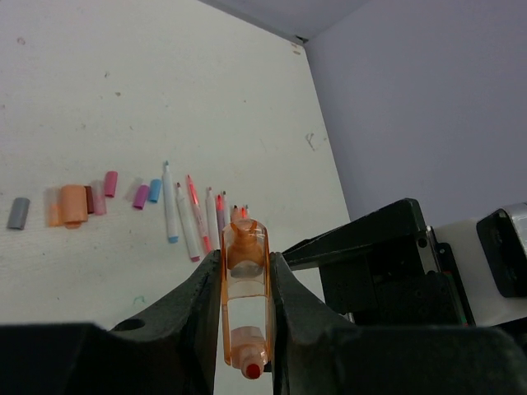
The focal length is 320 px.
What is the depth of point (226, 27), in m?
0.617
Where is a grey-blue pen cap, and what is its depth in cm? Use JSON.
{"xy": [20, 203], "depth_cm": 30.9}
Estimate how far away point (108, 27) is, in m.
0.430
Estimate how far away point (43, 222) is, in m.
0.326
